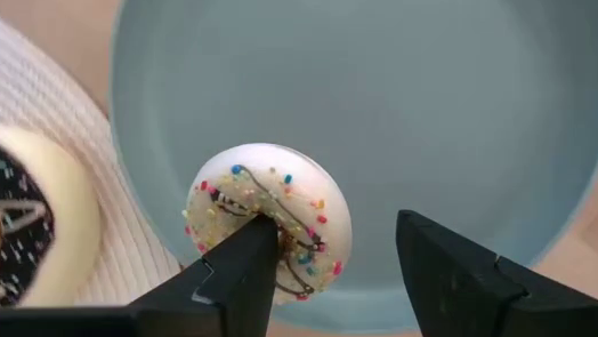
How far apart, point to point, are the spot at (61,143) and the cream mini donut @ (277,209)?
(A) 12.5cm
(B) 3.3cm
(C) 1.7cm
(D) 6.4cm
(A) 12.5cm
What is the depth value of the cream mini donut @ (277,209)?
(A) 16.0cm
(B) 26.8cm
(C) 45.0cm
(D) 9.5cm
(D) 9.5cm
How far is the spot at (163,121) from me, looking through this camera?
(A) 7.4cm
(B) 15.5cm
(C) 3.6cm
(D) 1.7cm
(B) 15.5cm
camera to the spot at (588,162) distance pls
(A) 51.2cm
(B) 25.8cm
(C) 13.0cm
(C) 13.0cm
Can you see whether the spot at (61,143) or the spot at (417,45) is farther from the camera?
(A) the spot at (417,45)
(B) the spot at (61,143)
(B) the spot at (61,143)
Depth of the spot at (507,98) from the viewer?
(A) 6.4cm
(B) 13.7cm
(B) 13.7cm
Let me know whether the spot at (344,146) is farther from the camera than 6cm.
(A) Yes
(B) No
(A) Yes
